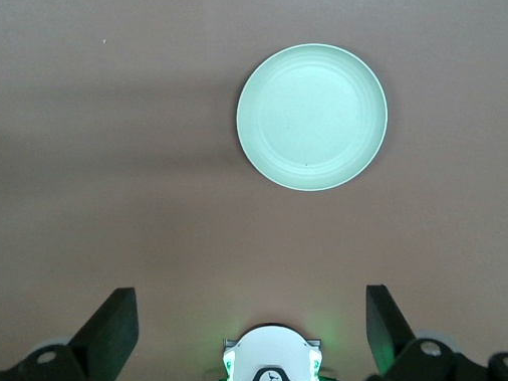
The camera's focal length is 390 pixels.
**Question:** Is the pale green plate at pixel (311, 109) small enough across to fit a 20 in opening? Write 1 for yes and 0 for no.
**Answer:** 1

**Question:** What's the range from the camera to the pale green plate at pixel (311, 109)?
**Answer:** 23.4 in.

